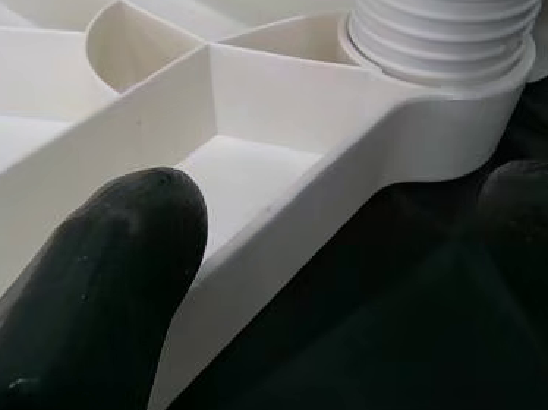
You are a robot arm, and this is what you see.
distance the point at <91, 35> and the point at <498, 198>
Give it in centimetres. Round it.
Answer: Somewhere around 12 centimetres.
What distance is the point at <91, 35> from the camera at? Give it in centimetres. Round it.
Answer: Around 16 centimetres.
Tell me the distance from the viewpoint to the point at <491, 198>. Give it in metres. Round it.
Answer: Depth: 0.10 metres.
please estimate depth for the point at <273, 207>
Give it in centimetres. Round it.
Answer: It's 12 centimetres away.
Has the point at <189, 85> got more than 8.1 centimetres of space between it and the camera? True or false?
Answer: True
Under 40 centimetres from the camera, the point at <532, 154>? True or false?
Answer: True
